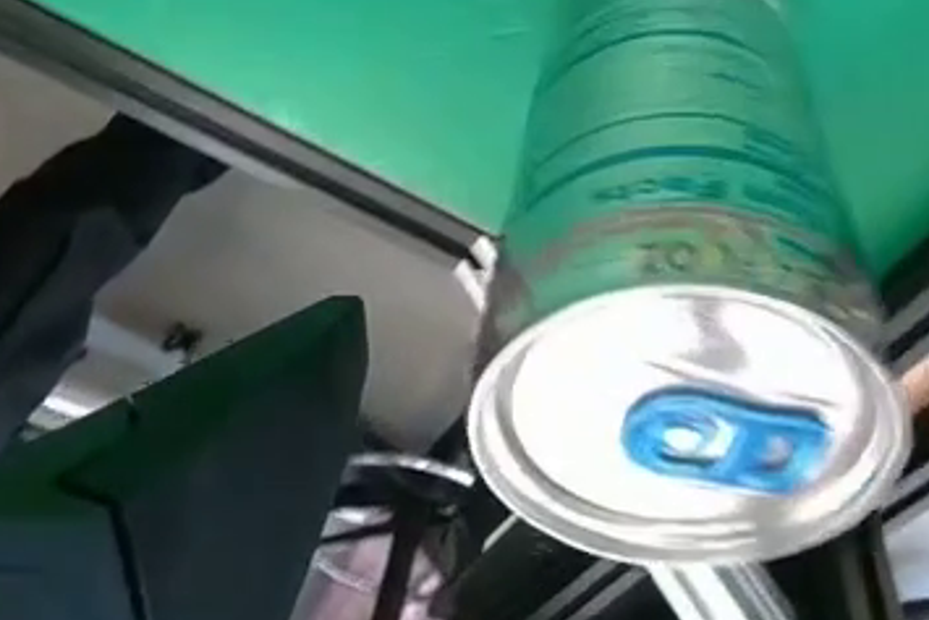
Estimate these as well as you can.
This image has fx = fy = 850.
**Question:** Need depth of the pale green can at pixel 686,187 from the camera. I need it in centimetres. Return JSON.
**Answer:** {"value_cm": 10.0}

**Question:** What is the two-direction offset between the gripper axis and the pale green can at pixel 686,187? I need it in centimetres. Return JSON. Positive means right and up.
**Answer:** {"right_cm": 0.3, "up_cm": 2.1}

